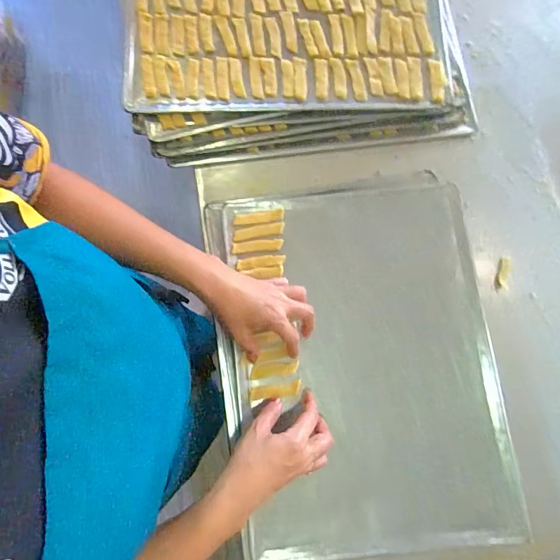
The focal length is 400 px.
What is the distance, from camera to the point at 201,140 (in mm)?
560

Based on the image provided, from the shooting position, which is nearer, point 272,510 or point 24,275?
point 24,275

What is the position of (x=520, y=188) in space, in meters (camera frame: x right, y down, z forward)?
(0.341, -0.132, 0.605)

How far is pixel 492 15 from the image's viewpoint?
66.5 cm

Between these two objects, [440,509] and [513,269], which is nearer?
[440,509]

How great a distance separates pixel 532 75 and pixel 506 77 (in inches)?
1.55

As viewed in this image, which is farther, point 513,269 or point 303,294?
point 513,269

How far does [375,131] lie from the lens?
1.930 ft

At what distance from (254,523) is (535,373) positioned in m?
0.421

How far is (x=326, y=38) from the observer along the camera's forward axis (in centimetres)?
58.8

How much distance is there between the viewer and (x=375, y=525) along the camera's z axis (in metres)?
0.512

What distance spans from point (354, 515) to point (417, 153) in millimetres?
499

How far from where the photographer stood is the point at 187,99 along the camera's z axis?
0.549 meters

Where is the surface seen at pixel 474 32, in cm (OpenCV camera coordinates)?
(30.0, -38.6, 64.8)

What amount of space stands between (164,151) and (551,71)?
23.74 inches

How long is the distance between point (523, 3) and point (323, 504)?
2.697ft

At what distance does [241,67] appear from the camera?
56.1cm

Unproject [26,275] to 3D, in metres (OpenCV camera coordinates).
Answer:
(-0.135, -0.002, 0.202)

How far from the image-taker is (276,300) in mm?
471

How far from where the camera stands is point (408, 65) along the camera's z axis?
58.1 cm

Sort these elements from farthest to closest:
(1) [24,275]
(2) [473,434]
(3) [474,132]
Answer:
(3) [474,132]
(2) [473,434]
(1) [24,275]

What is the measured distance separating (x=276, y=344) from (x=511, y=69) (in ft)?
1.846

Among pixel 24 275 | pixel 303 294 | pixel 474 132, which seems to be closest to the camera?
pixel 24 275
